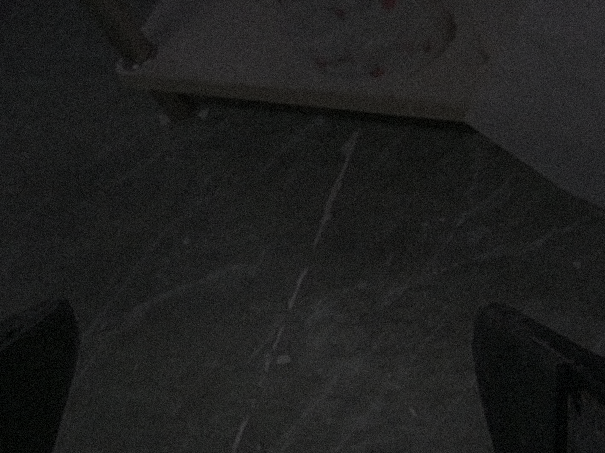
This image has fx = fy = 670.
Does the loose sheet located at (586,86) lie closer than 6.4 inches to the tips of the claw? No.
